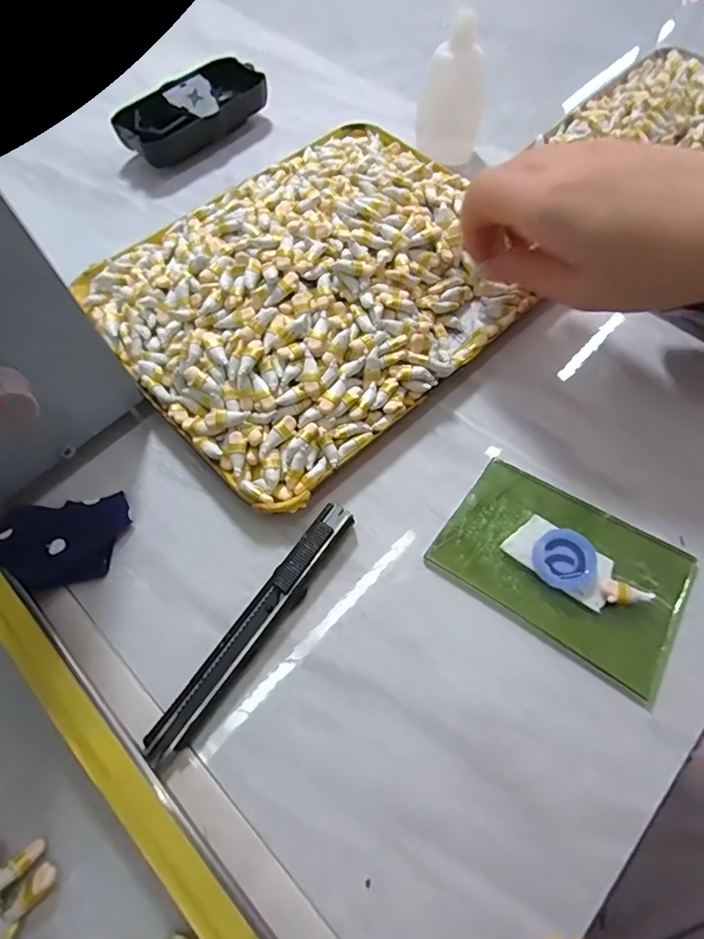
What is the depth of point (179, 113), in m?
0.339
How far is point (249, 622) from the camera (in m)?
0.203
